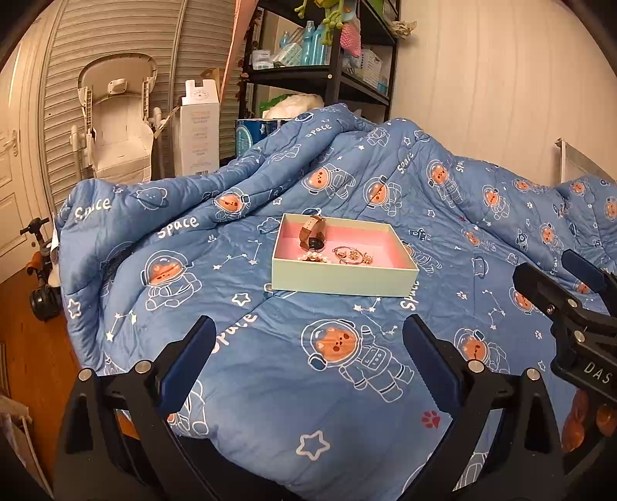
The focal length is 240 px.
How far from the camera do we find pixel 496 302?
0.323m

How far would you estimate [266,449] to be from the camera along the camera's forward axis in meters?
0.136

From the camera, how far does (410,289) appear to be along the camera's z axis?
0.314 meters

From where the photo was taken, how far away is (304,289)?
0.311 meters

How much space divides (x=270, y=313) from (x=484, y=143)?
1518 mm

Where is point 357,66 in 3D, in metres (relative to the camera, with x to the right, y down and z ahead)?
(0.235, -0.867, 0.861)

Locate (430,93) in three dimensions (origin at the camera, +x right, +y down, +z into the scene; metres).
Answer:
(0.760, -0.962, 1.083)

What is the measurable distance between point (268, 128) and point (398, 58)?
1.199 metres

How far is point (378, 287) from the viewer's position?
1.018 feet

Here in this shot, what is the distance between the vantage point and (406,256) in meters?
0.339

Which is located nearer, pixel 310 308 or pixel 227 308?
pixel 227 308

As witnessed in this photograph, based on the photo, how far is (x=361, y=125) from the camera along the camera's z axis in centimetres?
74.8

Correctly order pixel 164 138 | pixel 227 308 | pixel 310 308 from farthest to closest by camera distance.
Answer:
pixel 164 138 → pixel 310 308 → pixel 227 308

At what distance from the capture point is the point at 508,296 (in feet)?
1.095

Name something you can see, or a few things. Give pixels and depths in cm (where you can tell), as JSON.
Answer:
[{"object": "watch", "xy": [312, 235]}, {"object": "tall white carton", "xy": [197, 127], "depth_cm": 54.4}, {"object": "pale green box", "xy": [343, 279], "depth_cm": 30.3}, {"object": "white baby chair", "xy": [116, 127]}, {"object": "blue bed quilt", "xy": [270, 366], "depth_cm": 20.6}, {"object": "pearl bracelet", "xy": [314, 257]}]

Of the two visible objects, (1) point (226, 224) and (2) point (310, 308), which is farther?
(1) point (226, 224)

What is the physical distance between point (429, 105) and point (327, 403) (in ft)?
5.187

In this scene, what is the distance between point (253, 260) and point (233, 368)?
18.6 centimetres
